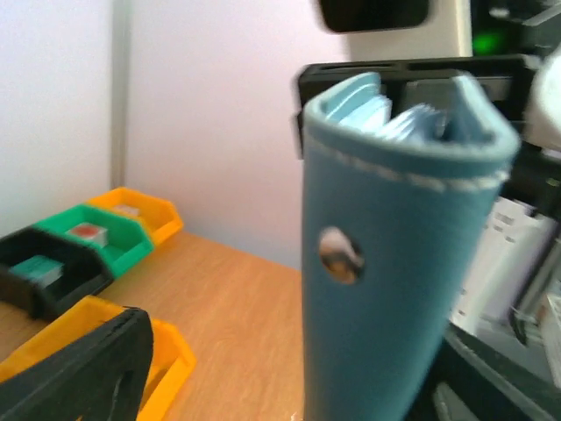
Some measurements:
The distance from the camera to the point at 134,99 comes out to 82.8 cm.
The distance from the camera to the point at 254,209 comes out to 83.7 cm.
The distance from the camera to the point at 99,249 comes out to 60.9 cm.
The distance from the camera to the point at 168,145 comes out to 84.6 cm.
